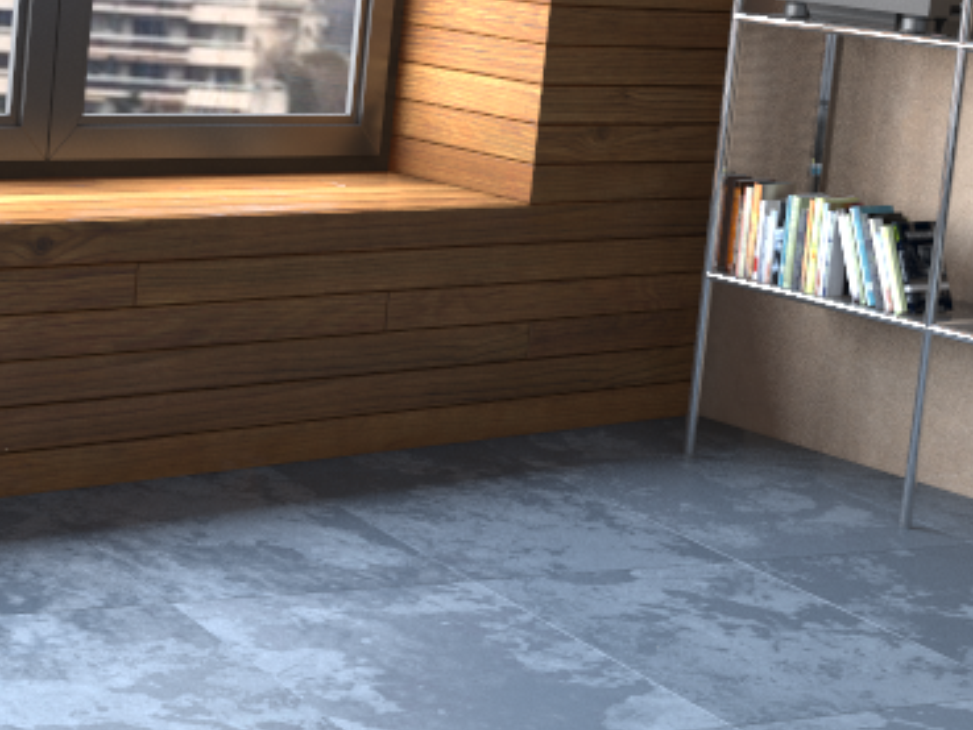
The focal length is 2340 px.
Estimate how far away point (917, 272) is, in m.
4.827
